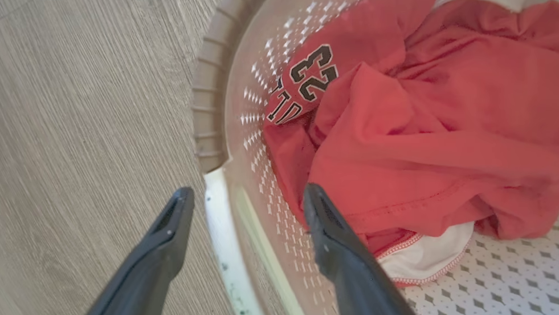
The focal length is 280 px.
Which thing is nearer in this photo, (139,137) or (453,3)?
(453,3)

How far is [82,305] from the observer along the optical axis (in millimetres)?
278

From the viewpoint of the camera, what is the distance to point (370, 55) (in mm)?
181

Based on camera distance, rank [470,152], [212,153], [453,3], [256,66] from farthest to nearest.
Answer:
[453,3] → [470,152] → [256,66] → [212,153]

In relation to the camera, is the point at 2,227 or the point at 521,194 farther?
the point at 2,227

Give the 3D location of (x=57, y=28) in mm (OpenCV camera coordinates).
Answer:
(-211, -122, 242)

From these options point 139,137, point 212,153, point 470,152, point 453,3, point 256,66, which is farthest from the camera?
point 139,137

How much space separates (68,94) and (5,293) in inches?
9.34

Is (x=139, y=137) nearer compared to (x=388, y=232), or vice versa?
(x=388, y=232)

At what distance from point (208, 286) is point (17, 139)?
0.241m

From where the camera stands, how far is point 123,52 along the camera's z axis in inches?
9.75

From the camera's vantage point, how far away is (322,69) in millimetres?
185

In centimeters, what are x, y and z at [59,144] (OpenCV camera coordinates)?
(-21.3, -1.3, 25.0)

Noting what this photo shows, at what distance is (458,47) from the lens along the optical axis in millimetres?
199

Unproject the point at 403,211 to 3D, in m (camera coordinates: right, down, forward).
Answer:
(0.078, 0.035, 0.183)

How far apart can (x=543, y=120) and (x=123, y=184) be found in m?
0.337

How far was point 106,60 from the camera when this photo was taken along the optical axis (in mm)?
248

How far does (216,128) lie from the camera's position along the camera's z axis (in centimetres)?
11.3

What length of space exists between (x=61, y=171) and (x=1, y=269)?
5.52 inches

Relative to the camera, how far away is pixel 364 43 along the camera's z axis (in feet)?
0.583

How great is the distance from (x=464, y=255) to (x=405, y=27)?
0.569ft

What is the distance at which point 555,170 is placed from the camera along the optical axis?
0.174 metres

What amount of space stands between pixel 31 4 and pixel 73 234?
0.743 feet
